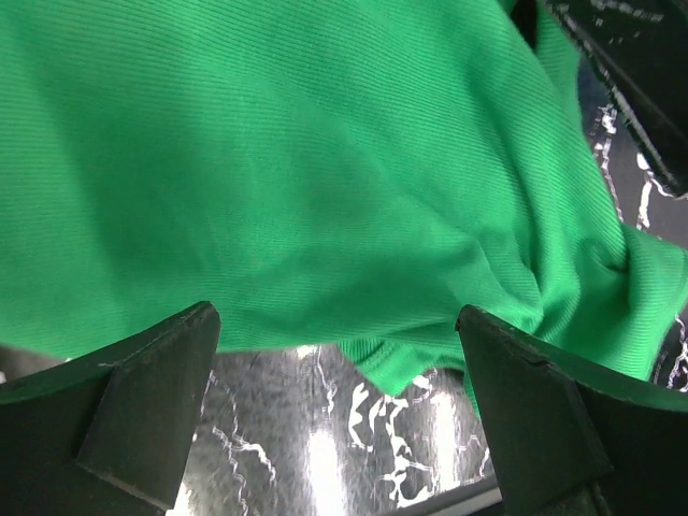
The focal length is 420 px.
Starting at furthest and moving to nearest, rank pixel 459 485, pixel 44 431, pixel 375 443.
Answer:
pixel 459 485, pixel 375 443, pixel 44 431

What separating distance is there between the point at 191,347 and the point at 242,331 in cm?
3.7

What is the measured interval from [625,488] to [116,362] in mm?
98

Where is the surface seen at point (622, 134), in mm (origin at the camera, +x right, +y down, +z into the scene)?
(147, -67, 219)

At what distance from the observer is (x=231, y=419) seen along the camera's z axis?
186 mm

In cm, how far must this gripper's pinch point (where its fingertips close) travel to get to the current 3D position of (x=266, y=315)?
2.9

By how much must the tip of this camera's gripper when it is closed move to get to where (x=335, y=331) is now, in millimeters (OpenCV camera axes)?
(-2, 8, 14)

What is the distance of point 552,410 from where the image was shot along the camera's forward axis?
85 millimetres

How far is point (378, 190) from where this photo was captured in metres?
0.150

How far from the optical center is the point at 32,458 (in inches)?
2.38

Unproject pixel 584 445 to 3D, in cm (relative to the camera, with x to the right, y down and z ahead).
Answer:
(4.2, 3.3, 7.4)

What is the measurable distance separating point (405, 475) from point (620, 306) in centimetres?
13.8

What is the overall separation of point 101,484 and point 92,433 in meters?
0.011

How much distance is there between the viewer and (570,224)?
0.179m

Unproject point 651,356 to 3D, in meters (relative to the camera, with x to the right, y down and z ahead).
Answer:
(0.139, 0.043, 0.189)

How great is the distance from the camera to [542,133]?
0.518 ft

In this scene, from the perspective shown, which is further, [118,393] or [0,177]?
[0,177]

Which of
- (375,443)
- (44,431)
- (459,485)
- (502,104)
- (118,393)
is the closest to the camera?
(44,431)

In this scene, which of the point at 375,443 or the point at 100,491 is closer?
the point at 100,491

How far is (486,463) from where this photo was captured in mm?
246

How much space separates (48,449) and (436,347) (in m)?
0.140

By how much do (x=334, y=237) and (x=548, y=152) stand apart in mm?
91

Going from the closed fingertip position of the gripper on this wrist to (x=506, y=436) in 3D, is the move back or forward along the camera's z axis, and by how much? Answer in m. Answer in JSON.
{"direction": "back", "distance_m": 0.042}

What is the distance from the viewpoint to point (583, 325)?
0.638 feet

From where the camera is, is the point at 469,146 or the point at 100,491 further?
the point at 469,146

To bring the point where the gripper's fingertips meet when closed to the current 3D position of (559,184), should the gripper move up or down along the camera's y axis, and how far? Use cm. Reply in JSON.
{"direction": "up", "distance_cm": 5.1}

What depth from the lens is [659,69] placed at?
0.118 meters
